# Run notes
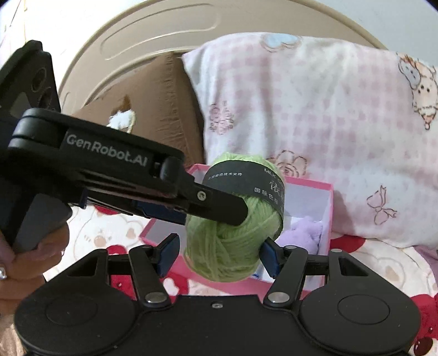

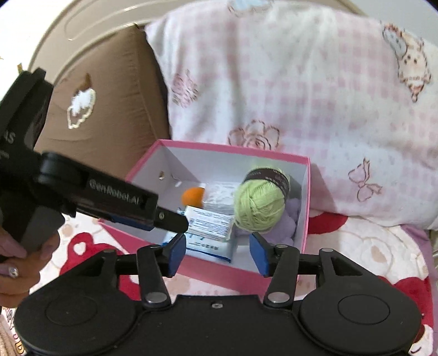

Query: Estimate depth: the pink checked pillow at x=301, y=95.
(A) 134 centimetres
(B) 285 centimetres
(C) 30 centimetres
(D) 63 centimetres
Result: (C)
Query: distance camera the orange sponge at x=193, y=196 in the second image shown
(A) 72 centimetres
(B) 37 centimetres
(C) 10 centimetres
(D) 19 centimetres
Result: (B)
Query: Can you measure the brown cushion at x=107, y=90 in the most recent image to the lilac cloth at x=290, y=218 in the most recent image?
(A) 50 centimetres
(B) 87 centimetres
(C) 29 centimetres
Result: (A)
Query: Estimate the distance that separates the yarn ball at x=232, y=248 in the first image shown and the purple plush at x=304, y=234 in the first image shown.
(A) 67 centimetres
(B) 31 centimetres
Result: (B)
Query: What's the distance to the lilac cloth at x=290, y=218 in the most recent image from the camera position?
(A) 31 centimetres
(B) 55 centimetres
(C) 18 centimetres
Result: (A)
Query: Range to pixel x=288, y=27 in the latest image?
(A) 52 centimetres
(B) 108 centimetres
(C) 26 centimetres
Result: (C)
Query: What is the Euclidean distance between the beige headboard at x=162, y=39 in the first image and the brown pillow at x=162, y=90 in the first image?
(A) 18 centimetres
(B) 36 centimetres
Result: (A)
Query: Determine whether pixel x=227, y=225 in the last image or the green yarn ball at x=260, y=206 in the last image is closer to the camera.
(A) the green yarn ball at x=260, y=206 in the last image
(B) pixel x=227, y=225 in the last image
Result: (A)
